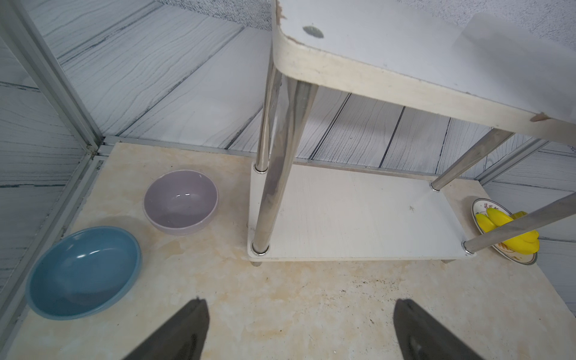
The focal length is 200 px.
how far the blue bowl @ x=85, y=273 from gripper fingers
A. 176 millimetres
B. 371 millimetres
C. 780 millimetres
D. 84 millimetres
B. 371 millimetres

Is the gap between the fingertips and the smaller lilac bowl @ x=181, y=198 smaller than 800 millimetres?
A. No
B. Yes
B. Yes

